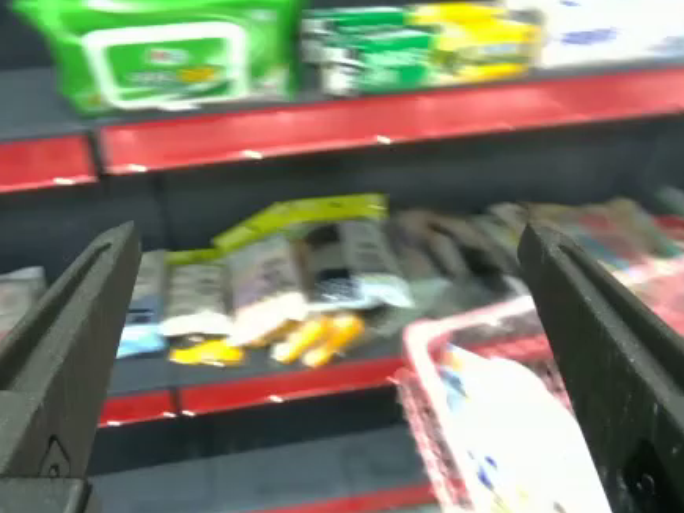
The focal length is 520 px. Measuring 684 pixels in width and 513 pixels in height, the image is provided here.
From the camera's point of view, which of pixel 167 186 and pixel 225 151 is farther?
pixel 167 186

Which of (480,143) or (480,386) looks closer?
(480,386)

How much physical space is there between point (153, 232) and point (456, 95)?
0.61 metres

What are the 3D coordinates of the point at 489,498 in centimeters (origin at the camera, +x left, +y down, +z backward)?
(-12.4, 20.5, -44.9)

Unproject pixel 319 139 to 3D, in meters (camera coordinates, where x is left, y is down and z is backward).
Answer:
(0.021, -0.104, -0.460)

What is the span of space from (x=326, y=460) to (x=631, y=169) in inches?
31.94

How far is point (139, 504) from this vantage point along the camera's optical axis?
96.8cm

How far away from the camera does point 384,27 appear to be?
45.3 centimetres

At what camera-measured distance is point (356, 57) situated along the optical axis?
442 mm

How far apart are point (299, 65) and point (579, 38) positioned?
256 millimetres

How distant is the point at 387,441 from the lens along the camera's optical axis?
109.1 cm

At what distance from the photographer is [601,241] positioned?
909mm

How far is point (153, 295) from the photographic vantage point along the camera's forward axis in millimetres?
783

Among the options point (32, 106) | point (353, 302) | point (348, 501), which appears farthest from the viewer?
point (348, 501)

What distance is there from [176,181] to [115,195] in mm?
106

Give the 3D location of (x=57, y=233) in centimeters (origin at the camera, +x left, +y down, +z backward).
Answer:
(49.9, -4.0, -85.2)

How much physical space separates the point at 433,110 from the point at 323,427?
803 mm

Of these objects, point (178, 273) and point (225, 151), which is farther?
point (178, 273)

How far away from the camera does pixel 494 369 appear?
52.1cm

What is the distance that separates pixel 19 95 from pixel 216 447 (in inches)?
32.23

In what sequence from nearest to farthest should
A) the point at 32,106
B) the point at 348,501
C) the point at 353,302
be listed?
1. the point at 32,106
2. the point at 353,302
3. the point at 348,501

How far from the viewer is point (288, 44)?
407 millimetres

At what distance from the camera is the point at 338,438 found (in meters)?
1.09
